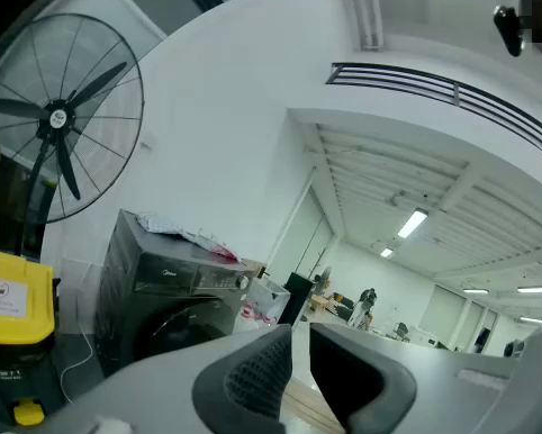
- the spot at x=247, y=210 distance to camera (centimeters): 176
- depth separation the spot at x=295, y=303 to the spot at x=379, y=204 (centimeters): 49
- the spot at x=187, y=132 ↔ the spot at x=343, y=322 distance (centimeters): 564
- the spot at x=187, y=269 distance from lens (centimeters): 53
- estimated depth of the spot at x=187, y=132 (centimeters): 105
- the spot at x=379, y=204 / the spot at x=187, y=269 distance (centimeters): 322
